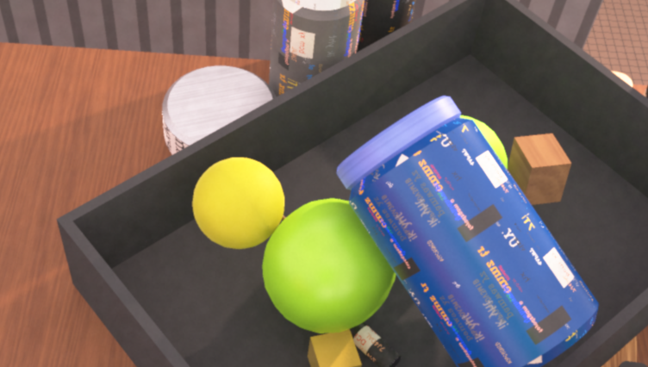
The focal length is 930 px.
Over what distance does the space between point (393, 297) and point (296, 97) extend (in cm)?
15.1

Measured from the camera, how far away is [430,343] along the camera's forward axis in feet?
1.992

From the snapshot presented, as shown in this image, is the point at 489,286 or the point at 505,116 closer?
the point at 489,286

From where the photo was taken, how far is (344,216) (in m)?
0.548

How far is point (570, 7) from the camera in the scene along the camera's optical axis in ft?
3.768

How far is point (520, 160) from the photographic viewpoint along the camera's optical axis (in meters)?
0.611

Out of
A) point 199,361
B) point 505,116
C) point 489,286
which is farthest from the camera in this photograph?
point 505,116

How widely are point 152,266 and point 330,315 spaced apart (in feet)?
0.481

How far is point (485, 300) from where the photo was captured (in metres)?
0.486

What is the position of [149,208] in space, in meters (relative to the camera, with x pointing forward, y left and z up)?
(0.604, 0.114, -0.017)

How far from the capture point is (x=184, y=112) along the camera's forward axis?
0.669 meters

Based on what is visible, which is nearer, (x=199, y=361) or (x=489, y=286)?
(x=489, y=286)

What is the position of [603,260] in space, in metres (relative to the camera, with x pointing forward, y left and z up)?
(0.658, -0.197, -0.054)

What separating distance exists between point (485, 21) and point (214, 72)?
0.221 m

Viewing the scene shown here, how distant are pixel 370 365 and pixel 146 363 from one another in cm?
14.1

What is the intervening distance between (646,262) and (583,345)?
0.509 ft

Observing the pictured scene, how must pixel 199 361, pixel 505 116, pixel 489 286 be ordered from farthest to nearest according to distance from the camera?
pixel 505 116, pixel 199 361, pixel 489 286

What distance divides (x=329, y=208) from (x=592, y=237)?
0.224m

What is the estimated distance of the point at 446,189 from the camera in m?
0.490

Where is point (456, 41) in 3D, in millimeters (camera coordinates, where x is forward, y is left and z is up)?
(742, -106, 113)

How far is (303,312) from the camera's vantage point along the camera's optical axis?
0.544 metres

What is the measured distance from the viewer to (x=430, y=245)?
49.3 cm
